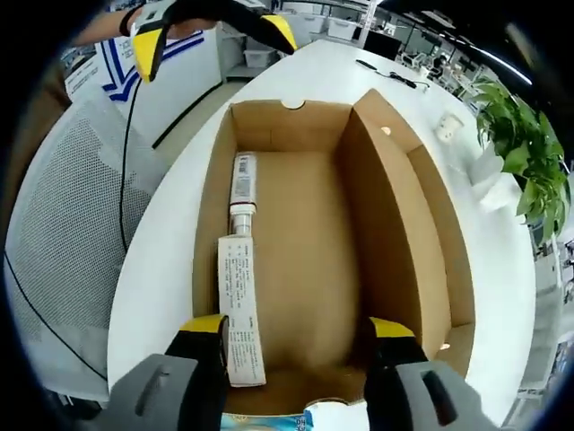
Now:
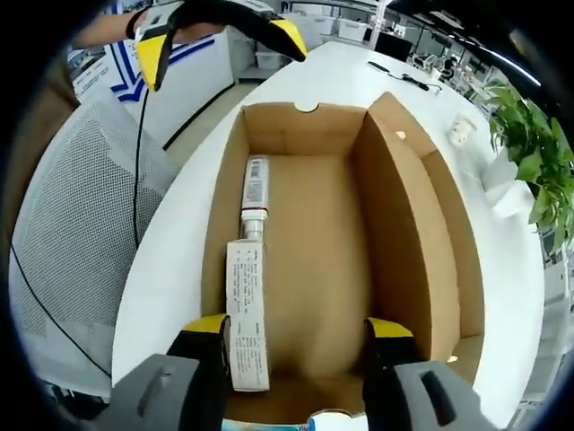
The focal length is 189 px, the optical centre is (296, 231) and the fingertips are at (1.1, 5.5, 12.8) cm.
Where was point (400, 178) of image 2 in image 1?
[385, 173]
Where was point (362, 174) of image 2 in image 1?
[348, 169]
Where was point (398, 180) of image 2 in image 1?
[384, 174]
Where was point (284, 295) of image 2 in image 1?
[275, 288]
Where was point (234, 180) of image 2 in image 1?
[222, 176]
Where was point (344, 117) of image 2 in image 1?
[330, 113]
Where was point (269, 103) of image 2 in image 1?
[257, 101]
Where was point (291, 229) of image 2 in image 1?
[279, 224]
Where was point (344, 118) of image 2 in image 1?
[330, 114]
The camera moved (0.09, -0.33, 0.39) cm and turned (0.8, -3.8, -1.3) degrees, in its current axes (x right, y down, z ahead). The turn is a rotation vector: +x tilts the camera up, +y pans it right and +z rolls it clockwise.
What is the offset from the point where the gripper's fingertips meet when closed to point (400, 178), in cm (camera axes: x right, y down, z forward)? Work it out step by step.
Match in image 1: (385, 173)
Lens distortion: too large to triangulate
Estimated depth ≈ 14.7 cm
Right of the camera ≈ 9.3 cm
Down from the camera ≈ -4.8 cm
From the fingertips = (right, down, depth) − fingertips = (9.3, -4.8, 14.7) − (1.1, 5.5, 12.8) = (8.2, -10.3, 1.9) cm
Between the fingers? no
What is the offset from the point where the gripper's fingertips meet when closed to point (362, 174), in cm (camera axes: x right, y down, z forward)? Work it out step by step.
Match in image 1: (348, 169)
Lens distortion: small
With the camera's turn undone = (348, 169) rotated by (-0.8, 3.8, 1.3) degrees = (363, 172)
Disparity in y = 172 − 174 = -2 px, too small to triangulate
Estimated depth ≈ 22.1 cm
Right of the camera ≈ 8.4 cm
Down from the camera ≈ -7.2 cm
From the fingertips = (right, down, depth) − fingertips = (8.4, -7.2, 22.1) − (1.1, 5.5, 12.8) = (7.3, -12.7, 9.3) cm
Between the fingers? no
